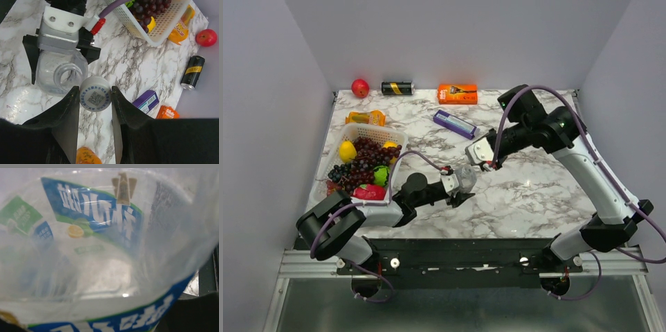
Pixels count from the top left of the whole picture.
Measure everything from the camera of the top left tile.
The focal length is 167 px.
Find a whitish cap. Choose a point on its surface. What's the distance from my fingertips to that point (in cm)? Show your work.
Where the fingertips would meet: at (96, 90), depth ~ 14.9 cm
Whitish cap: at (95, 97), depth ~ 14.1 cm
Forward = object depth - fingertip depth = 14.1 - 14.9 = -0.8 cm
Right of the fingertips ~ 0.0 cm
Down from the fingertips ~ 0.5 cm
Straight-line distance = sqrt(forward**2 + right**2 + down**2) = sqrt((-0.8)**2 + 0.0**2 + 0.5**2) = 0.9 cm
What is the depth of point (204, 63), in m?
0.709
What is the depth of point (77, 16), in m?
0.190
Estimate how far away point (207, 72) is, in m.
0.692
